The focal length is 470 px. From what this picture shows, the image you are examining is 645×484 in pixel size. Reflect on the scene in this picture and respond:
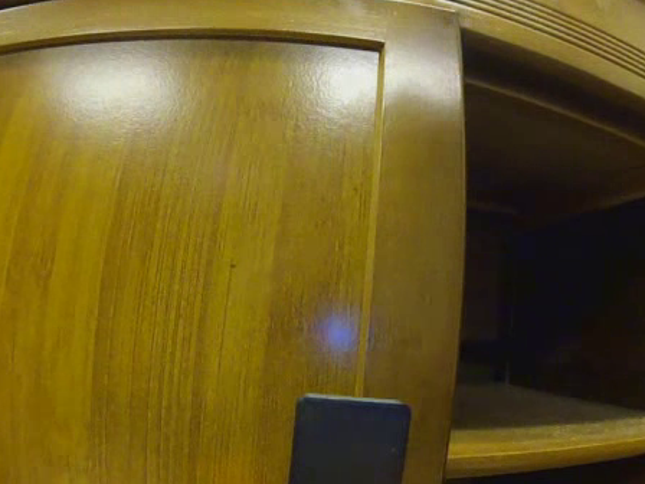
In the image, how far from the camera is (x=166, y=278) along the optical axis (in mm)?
156

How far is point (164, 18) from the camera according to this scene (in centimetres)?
17.2

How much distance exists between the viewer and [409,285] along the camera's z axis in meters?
0.165

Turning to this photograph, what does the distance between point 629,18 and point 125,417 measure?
422 millimetres

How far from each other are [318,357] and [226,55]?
5.64 inches

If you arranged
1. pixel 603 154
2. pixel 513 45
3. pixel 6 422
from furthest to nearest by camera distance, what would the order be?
pixel 603 154 > pixel 513 45 > pixel 6 422

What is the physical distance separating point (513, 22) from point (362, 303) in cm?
19.7

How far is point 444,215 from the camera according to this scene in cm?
17.2

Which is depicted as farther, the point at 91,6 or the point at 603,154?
the point at 603,154

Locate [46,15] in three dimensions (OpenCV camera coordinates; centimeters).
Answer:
(-12.6, -12.6, 16.3)

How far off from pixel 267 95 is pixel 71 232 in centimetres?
9.7

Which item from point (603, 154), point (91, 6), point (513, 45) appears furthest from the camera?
point (603, 154)

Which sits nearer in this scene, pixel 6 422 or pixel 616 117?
pixel 6 422

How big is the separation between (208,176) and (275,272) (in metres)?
0.048

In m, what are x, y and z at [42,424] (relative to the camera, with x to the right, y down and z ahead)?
(-0.106, 0.073, 0.136)

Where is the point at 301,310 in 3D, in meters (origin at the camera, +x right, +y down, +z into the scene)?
(-0.007, 0.027, 0.161)

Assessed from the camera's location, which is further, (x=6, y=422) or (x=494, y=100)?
(x=494, y=100)

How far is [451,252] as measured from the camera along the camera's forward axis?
0.552ft

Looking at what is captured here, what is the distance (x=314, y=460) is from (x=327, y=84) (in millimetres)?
158

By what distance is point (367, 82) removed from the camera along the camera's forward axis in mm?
185

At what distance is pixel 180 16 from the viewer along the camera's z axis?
173mm

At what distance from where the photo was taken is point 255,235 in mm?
165

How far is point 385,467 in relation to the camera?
0.339 ft
